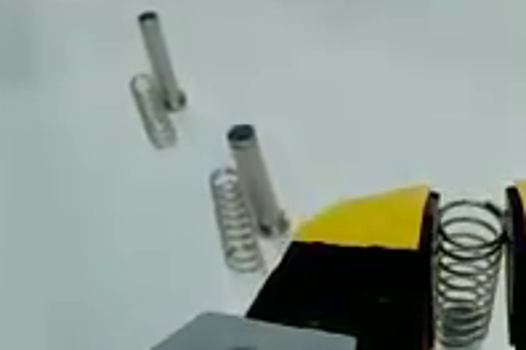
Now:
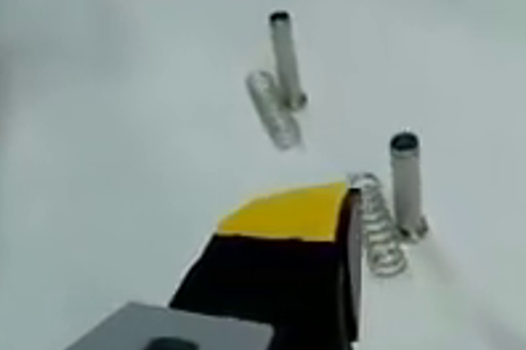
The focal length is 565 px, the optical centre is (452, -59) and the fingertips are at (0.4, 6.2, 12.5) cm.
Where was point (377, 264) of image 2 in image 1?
[233, 259]
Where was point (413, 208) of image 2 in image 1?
[268, 203]
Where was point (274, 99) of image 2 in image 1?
[154, 100]
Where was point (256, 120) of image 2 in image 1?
[138, 121]
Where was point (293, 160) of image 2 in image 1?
[168, 158]
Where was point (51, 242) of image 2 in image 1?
out of view
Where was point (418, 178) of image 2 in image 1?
[265, 172]
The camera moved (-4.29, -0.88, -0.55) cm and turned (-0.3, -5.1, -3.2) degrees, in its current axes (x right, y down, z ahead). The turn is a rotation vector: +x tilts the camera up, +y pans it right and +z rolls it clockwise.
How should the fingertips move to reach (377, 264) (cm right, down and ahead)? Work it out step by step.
In image 1: (233, 259)
Lens distortion: too large to triangulate
Depth by eye ≈ 20.9 cm
Right of the camera ≈ -3.2 cm
Down from the camera ≈ 13.7 cm
From the fingertips = (right, down, depth) − fingertips = (-3.2, 13.7, 20.9) − (0.4, 6.2, 12.5) = (-3.6, 7.5, 8.4) cm
Is that point where the fingertips would close? no
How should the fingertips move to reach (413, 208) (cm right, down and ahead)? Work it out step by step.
In image 1: (268, 203)
Lens distortion: too large to triangulate
Depth by eye ≈ 22.0 cm
Right of the camera ≈ -1.7 cm
Down from the camera ≈ 11.3 cm
From the fingertips = (right, down, depth) − fingertips = (-1.7, 11.3, 22.0) − (0.4, 6.2, 12.5) = (-2.1, 5.1, 9.5) cm
Is that point where the fingertips would close? no
